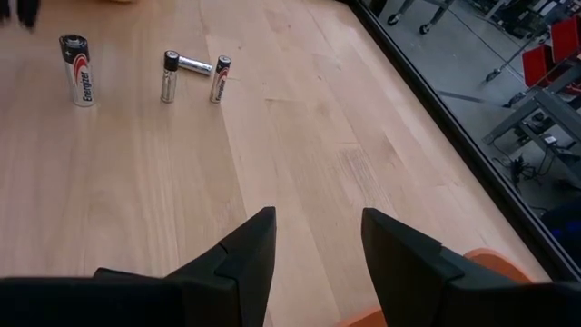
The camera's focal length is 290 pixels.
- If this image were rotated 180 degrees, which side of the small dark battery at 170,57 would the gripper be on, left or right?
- left
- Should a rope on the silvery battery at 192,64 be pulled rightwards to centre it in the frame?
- yes
